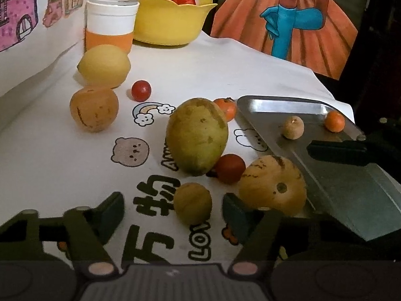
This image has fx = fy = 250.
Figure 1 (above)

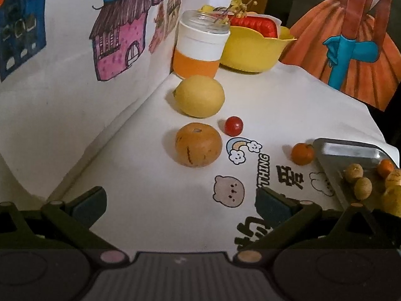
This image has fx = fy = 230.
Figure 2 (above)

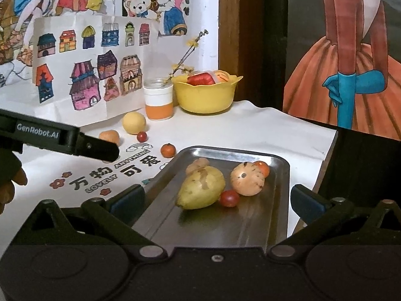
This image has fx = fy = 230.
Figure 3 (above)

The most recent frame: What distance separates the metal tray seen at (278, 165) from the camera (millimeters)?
395 millimeters.
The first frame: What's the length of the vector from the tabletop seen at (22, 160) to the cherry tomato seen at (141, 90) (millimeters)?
153 millimeters.
